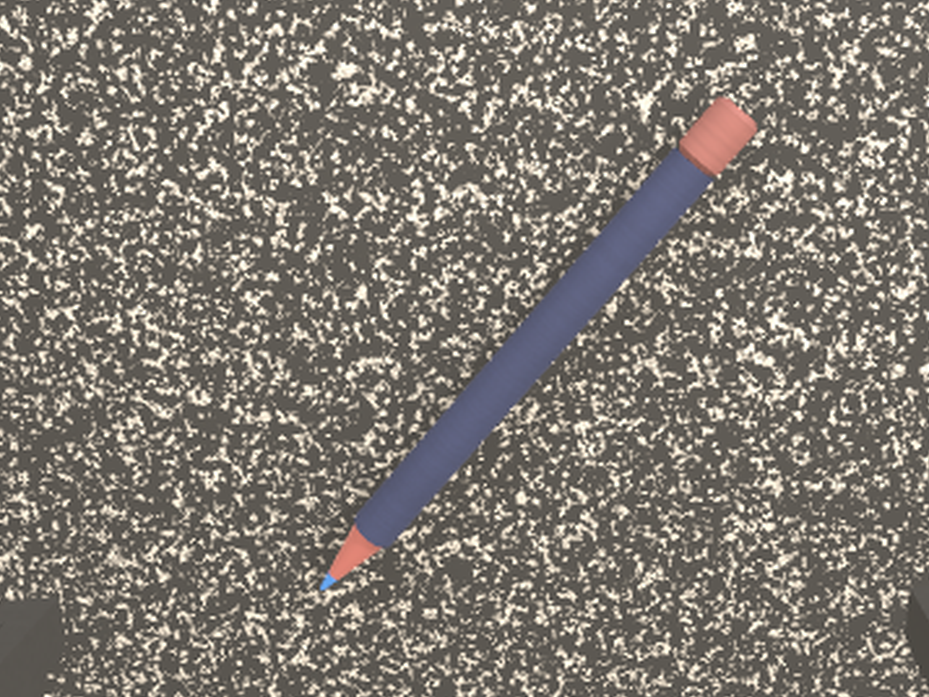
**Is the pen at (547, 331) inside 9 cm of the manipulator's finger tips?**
yes

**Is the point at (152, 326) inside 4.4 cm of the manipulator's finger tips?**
no

